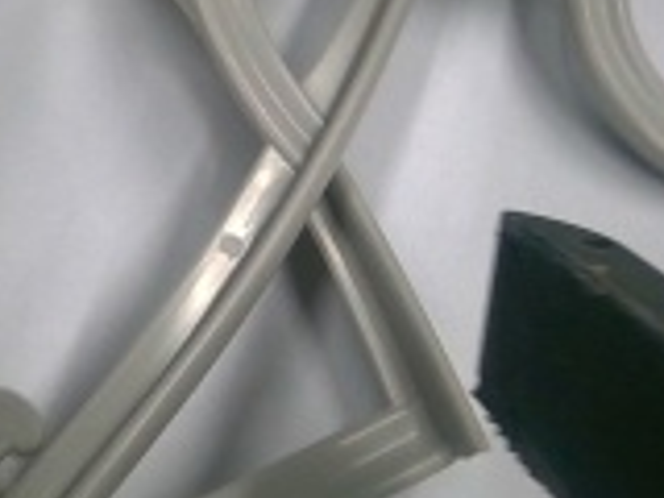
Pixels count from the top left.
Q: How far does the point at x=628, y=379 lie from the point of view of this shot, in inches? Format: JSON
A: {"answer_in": 3.1}
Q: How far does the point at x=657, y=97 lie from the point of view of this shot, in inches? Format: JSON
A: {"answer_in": 6.8}
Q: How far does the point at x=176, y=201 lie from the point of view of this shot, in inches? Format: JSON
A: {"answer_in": 5.8}
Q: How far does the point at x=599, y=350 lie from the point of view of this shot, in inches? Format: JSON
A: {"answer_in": 3.3}
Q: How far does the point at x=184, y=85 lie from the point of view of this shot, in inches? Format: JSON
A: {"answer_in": 6.1}
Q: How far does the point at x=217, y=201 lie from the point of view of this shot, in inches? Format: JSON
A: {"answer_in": 5.9}
